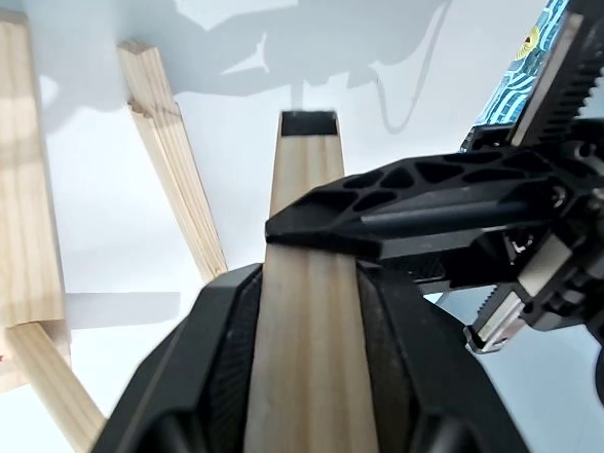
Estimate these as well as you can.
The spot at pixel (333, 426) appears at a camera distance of 6.8 centimetres.
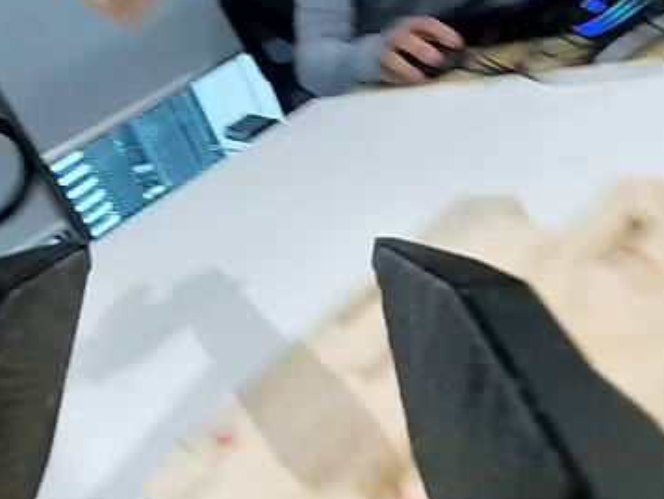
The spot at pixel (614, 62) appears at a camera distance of 50.0 centimetres.
